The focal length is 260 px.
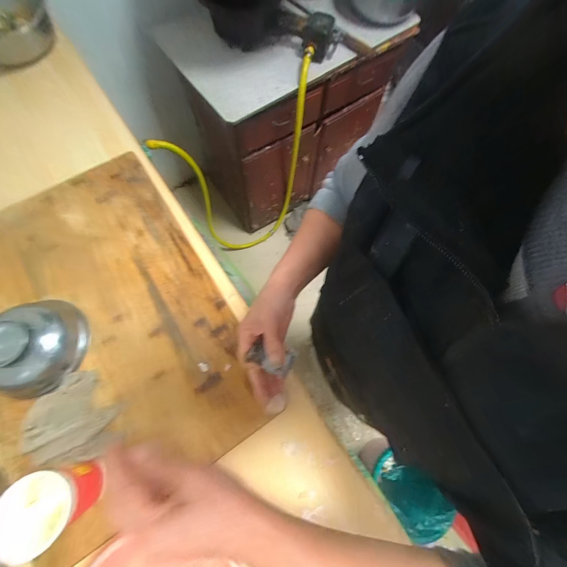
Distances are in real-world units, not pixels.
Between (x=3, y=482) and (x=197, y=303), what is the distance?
34.3 cm

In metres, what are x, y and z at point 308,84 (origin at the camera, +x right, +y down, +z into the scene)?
(0.078, -0.618, 0.799)

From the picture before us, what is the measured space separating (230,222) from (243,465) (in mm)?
1109

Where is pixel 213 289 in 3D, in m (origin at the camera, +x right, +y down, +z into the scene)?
(-0.117, 0.010, 0.434)

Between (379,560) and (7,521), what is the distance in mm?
361

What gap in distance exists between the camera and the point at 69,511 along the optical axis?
11.00 inches

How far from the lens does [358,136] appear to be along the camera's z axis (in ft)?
3.904

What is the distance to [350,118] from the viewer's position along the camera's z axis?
1069mm

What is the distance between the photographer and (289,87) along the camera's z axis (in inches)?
30.51

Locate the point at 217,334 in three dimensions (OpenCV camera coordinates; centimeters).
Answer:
(-10.5, 8.1, 41.0)

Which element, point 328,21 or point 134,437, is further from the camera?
point 328,21

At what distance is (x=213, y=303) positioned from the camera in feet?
1.394

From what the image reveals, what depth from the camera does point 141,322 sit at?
41.1cm

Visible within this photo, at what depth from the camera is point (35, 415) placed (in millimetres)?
356

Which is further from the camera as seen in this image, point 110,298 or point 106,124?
point 106,124

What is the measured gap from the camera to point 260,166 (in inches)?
40.47

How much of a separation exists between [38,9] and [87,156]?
0.599 m

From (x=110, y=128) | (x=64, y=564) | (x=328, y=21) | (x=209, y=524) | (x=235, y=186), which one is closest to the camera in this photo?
(x=209, y=524)

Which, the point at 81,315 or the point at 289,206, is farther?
the point at 289,206

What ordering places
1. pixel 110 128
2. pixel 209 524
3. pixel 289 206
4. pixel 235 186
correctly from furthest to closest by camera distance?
pixel 289 206
pixel 235 186
pixel 110 128
pixel 209 524

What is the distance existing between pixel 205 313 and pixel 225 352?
71 mm

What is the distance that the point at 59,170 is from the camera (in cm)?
59.3

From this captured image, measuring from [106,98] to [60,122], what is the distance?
115 millimetres
